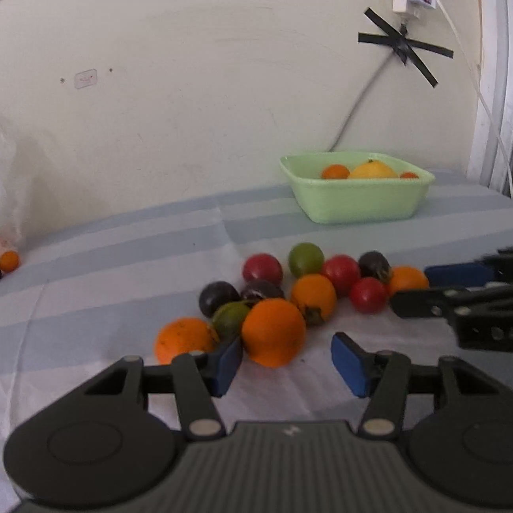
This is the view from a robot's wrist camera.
**In Hebrew reading order, which of the large orange fruit seen at column 274, row 332 or the yellow fruit seen at column 373, row 170 would be read last?
A) the yellow fruit
B) the large orange fruit**
B) the large orange fruit

**Which would be the incorrect pick if the instruction was 'take the one on the left in this view', the yellow fruit seen at column 373, row 170 or the large orange fruit seen at column 274, row 332?
A) the yellow fruit
B) the large orange fruit**
A) the yellow fruit

**Suppose two copies of the light green basket seen at column 360, row 201 slid sideways at the same speed in opposite directions. Which way, right or left, is the one that exits the photo last going?
A) right
B) left**
B) left

**Pulled directly away from the camera, would the yellow fruit seen at column 373, row 170 lead the way ahead of the large orange fruit seen at column 274, row 332?
A) yes
B) no**
A) yes

**Adding atmospheric haze in post, where far objects fade toward gray, which of the yellow fruit seen at column 373, row 170 or the large orange fruit seen at column 274, row 332 would keep more of its original color?
A) the yellow fruit
B) the large orange fruit**
B) the large orange fruit

